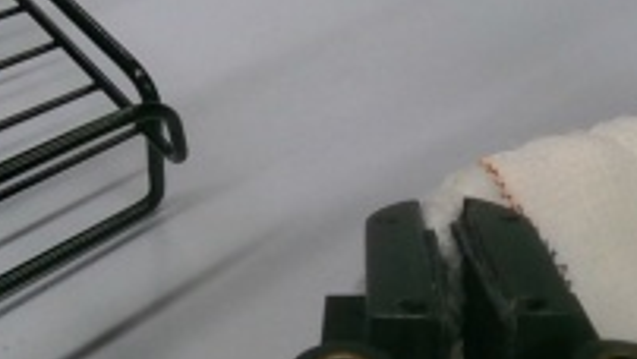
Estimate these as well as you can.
viewer distance to the point at column 124, row 55:
164 millimetres
viewer distance to the point at column 562, row 127:
235 millimetres
viewer distance to the point at column 632, row 80:
258 millimetres
